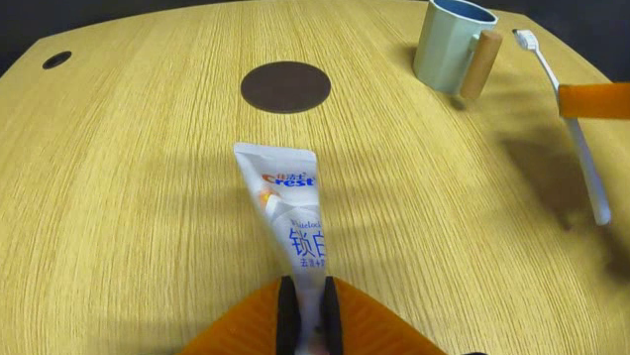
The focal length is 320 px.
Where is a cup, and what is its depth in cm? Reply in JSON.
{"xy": [460, 43], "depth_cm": 26.4}
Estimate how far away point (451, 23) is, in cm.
25.6
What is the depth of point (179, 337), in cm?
14.1
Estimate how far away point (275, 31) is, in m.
0.42
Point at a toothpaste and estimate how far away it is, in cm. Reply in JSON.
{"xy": [296, 236], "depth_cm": 13.5}
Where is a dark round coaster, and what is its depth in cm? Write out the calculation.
Pixel: (283, 85)
Edge pixels: (241, 87), (330, 87)
Span in the image = 330 - 241 = 89 px
Actual span ≈ 9.0 cm
Depth = focal length · actual span / span in the image = 320 · 9.0 / 89 = 32.4 cm
